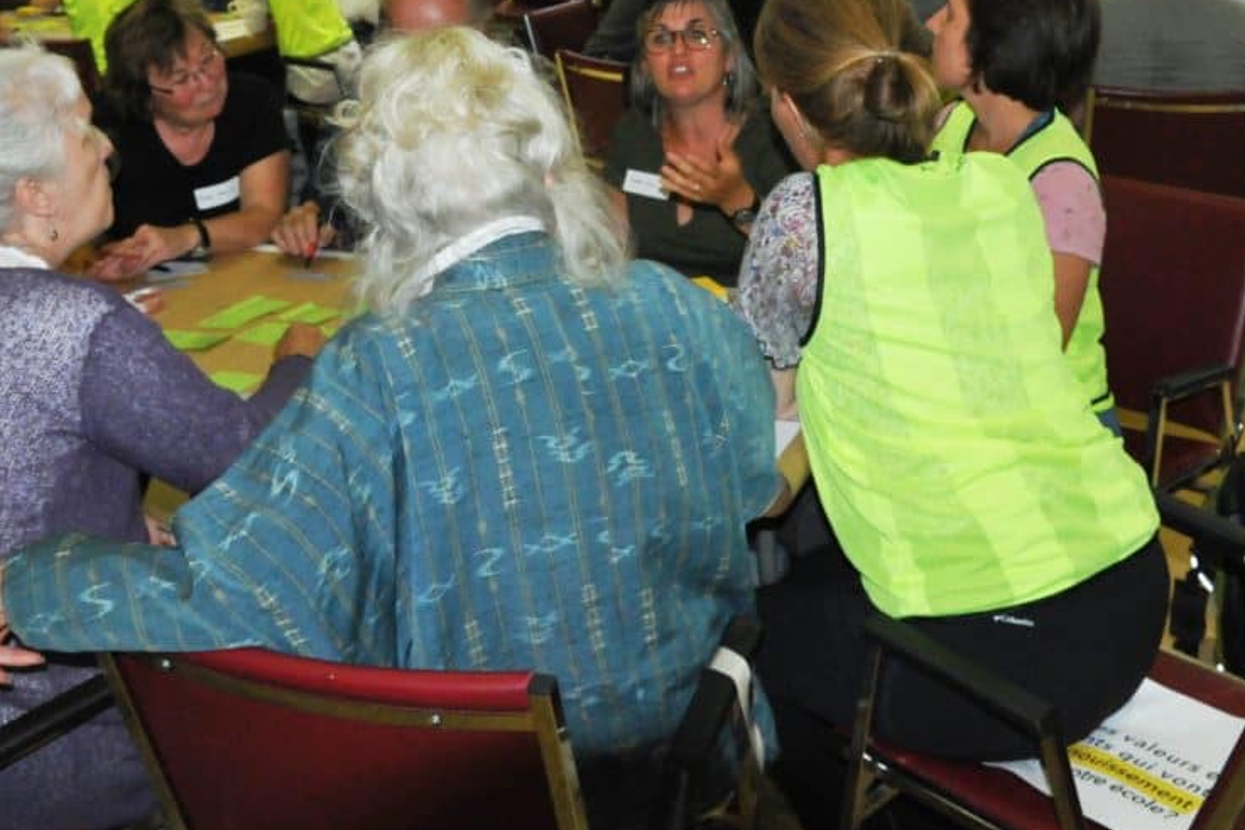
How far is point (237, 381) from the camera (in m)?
2.50
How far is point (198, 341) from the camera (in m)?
2.71
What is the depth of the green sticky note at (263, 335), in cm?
273.3
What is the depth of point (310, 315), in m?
2.84
